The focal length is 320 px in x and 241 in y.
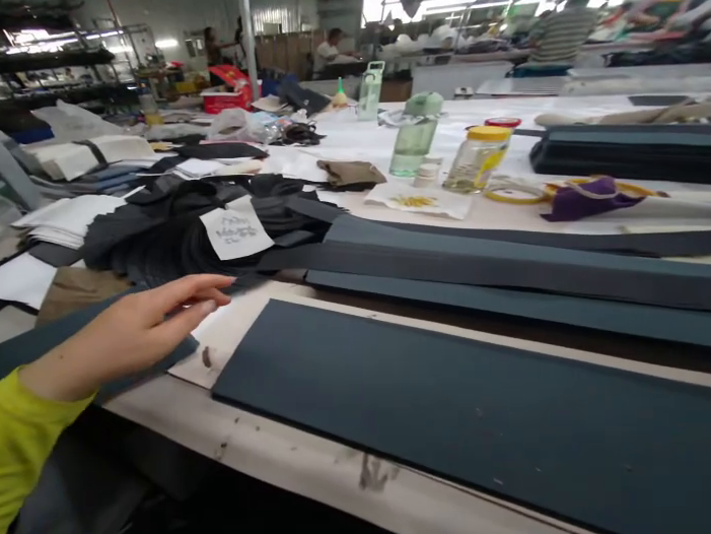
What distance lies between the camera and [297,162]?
0.790 m

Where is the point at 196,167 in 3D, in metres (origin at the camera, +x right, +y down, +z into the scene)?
(-0.364, -0.311, 0.663)

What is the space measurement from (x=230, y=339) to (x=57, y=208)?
1.601 feet

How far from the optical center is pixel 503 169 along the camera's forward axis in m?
0.810

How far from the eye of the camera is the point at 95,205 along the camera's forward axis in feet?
1.528

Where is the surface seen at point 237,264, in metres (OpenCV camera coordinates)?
(-0.157, -0.004, 0.400)

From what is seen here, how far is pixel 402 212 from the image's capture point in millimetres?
589

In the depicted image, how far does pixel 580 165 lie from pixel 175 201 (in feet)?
2.619

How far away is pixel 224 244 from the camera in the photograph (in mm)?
396

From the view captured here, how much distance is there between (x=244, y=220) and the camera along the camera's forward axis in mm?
428

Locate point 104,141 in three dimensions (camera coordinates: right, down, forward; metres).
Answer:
(-0.583, -0.399, 0.606)

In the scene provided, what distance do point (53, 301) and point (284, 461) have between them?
1.137 feet

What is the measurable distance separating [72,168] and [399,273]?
770mm

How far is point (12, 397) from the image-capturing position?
0.131 metres

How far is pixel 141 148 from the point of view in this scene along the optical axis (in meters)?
0.638

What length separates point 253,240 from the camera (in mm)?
418

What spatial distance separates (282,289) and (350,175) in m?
0.429
